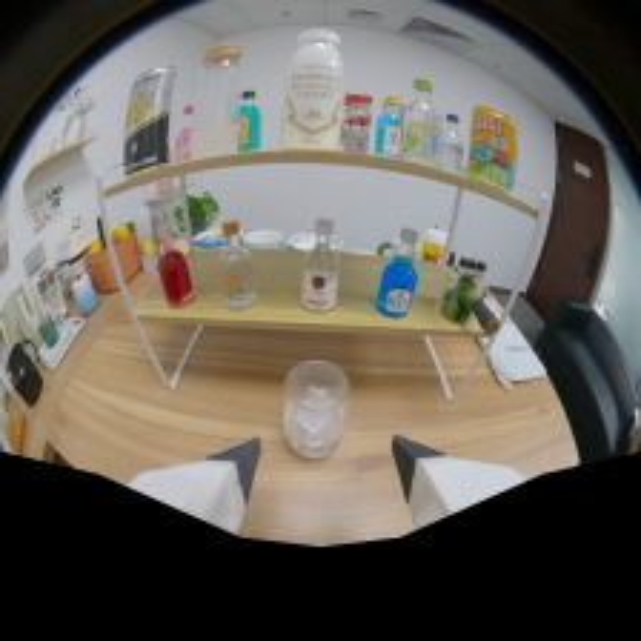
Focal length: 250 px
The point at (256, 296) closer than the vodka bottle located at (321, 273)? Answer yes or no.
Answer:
no
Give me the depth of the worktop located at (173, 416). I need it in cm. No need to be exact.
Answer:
32 cm
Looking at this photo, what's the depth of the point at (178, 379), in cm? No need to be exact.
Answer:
38 cm
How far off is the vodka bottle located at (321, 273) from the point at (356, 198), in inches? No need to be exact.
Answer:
72 in
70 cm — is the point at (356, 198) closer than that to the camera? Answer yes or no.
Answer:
no
